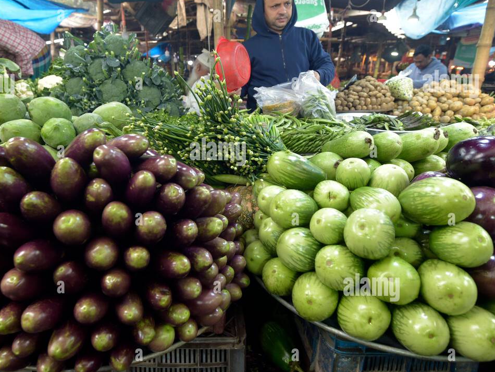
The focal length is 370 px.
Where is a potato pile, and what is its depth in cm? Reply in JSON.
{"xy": [448, 101], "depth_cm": 266.5}
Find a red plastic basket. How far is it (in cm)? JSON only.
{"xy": [233, 63], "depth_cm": 168.7}
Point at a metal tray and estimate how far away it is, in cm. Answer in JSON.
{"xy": [384, 340], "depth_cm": 77.4}
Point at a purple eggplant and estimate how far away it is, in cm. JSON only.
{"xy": [484, 161], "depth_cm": 84.2}
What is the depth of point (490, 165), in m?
0.840
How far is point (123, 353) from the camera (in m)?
0.676
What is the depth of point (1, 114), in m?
1.096
